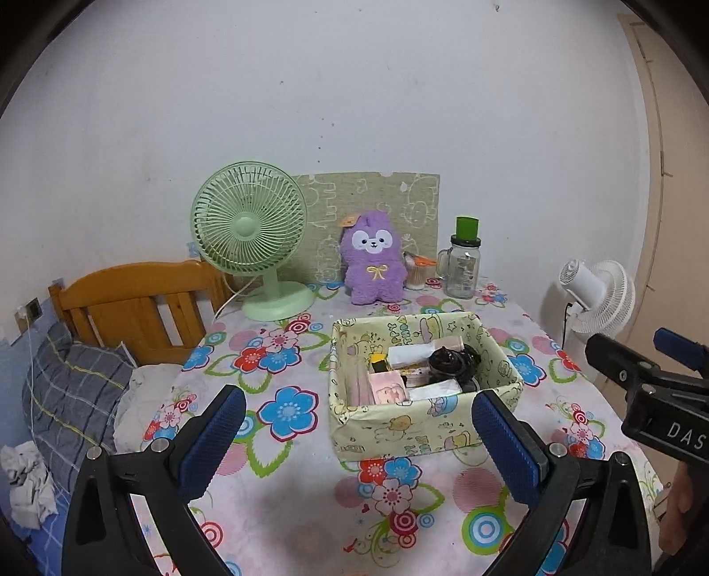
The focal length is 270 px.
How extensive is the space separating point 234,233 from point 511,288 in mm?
790

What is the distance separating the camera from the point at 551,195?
0.633 meters

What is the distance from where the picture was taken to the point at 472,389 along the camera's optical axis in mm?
306

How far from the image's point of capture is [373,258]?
58.5cm

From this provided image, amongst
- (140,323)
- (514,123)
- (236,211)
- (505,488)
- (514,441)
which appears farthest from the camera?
(140,323)

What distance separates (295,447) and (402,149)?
65.2 cm

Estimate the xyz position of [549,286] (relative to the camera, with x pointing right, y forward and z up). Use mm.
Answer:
(675, 781, 80)

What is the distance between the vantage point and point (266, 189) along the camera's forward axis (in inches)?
15.90

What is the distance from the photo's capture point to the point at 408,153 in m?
0.585

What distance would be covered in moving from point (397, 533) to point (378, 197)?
2.170 ft

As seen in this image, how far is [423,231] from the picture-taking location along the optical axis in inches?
26.83

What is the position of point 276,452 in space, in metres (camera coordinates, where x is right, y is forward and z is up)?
(-0.096, 0.282, -0.169)

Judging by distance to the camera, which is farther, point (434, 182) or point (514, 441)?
point (434, 182)

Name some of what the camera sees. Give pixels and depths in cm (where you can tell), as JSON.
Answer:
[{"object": "glass jar", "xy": [463, 270]}, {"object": "purple plush", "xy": [375, 266], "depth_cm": 58.4}, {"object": "fabric bin", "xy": [421, 426], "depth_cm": 23.6}]

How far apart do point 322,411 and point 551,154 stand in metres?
0.908

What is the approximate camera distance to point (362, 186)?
24.44 inches

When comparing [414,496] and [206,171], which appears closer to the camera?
[414,496]

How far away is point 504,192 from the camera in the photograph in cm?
63.5
